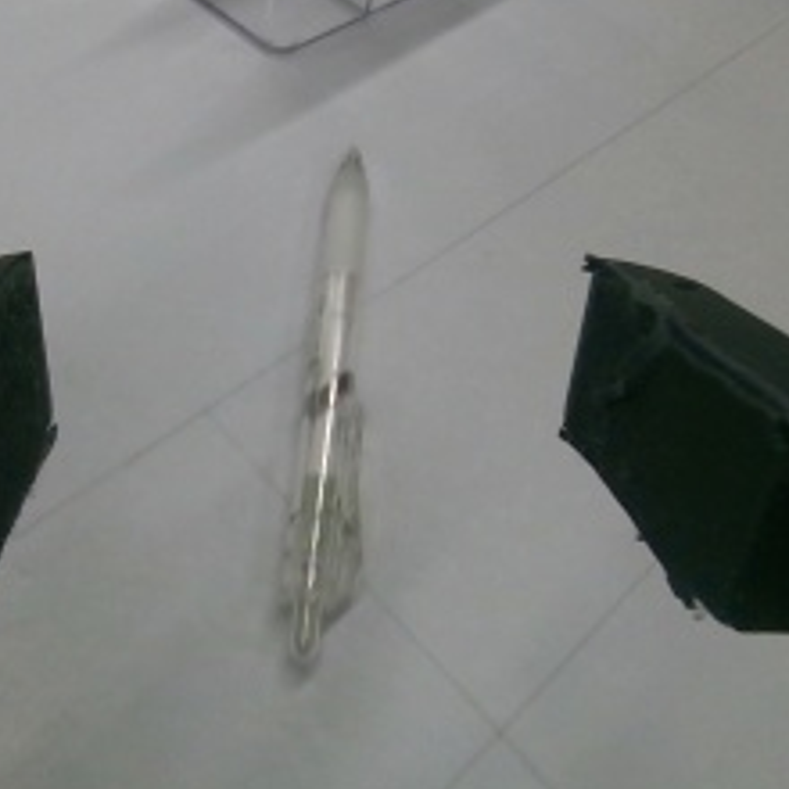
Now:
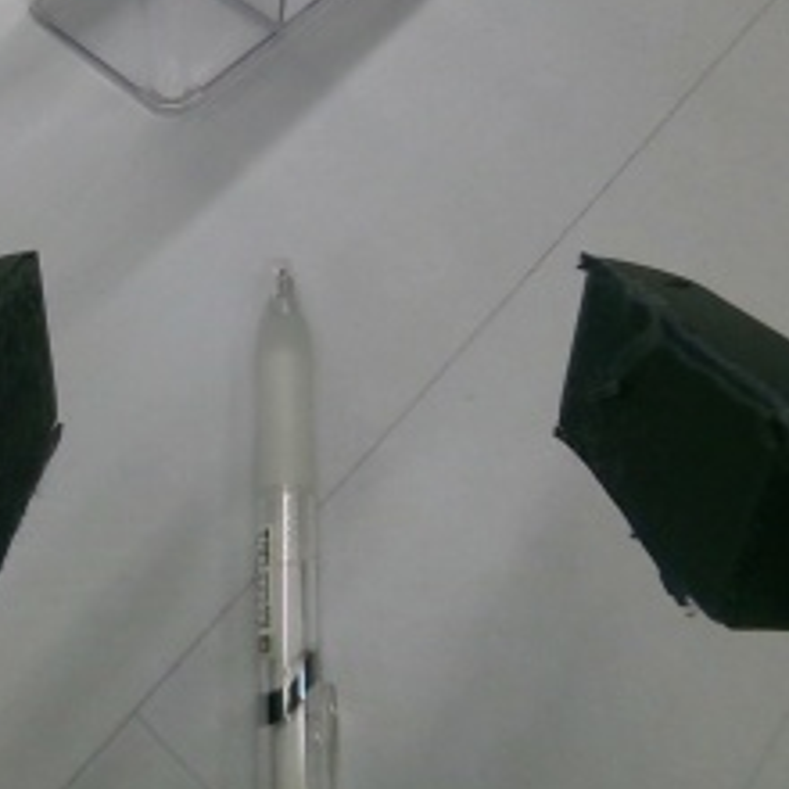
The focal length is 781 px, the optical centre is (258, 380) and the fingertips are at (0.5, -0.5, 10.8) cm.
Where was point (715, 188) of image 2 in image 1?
[699, 152]
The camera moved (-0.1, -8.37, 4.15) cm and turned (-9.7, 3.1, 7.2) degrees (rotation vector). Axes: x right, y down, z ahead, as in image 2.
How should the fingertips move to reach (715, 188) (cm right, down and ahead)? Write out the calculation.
Match in image 1: (699, 152)
Lens distortion: small
Corrected for the turn = (699, 152) rotated by (9.7, -3.1, -7.2) degrees = (633, -46)
Disparity in y = -46 − 188 = -234 px
Pixels from centre = -46 − 380 = -426 px
Depth = (focal length × move down − pixels from centre × move ahead) / disparity = (781 × (-8.37) − (-426) × 4.15) / (-234) = (-6536.97 − (-1767.9)) / (-234) = -4769.07 / (-234) = 20.4 cm
Right of the camera ≈ 12.1 cm
Down from the camera ≈ -5.1 cm
Offset = (right, down, depth) − fingertips = (12.1, -5.1, 20.4) − (0.5, -0.5, 10.8) = (11.6, -4.6, 9.6) cm
Would the fingertips close on that exact spot? no
